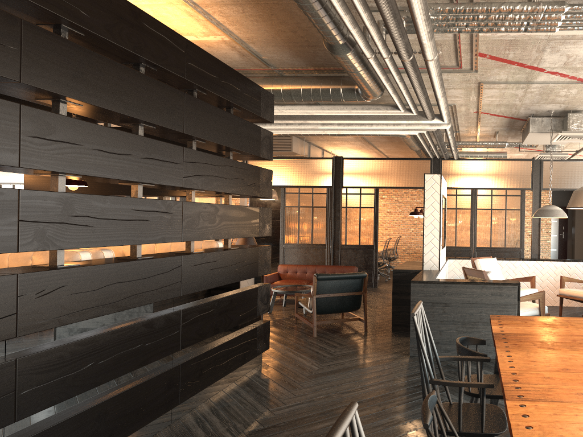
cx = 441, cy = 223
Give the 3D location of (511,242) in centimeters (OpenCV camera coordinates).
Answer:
(152, 42, 1029)

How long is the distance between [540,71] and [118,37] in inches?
150

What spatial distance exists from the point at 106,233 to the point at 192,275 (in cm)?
89

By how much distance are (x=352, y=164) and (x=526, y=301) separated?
5.12 m

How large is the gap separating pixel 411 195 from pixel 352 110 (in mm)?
8746

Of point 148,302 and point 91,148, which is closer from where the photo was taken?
point 91,148

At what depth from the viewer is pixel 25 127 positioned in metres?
2.18

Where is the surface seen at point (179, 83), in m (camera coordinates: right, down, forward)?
(-1.93, -1.03, 3.48)

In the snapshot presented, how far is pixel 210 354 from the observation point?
12.4 ft

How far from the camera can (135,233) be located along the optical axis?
114 inches

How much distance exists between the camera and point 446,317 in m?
5.12

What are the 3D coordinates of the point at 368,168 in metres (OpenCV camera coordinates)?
(-1.47, -1.10, 9.43)

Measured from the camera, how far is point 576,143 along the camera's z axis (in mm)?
9586

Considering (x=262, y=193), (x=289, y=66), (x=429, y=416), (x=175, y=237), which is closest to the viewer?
(x=429, y=416)

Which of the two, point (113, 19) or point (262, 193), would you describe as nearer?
point (113, 19)

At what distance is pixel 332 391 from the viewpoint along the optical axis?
4047 mm

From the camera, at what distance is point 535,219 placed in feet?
30.2

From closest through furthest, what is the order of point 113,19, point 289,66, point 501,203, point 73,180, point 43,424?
point 43,424
point 113,19
point 73,180
point 289,66
point 501,203

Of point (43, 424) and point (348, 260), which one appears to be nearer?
point (43, 424)

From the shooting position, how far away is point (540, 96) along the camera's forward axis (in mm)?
6079

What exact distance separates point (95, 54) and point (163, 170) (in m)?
0.81

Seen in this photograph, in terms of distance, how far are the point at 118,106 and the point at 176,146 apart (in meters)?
0.56

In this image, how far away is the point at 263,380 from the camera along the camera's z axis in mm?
4294
